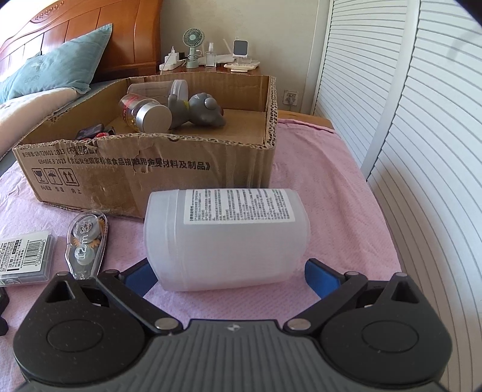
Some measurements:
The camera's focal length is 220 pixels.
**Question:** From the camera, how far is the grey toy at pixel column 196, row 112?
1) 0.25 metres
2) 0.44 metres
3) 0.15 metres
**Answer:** 1

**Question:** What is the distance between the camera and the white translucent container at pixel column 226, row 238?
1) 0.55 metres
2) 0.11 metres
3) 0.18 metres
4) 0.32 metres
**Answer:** 2

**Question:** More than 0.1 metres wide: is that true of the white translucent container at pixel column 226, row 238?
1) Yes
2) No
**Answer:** 2

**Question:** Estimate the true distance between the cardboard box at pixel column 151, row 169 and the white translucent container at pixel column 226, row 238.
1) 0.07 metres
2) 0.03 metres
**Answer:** 1

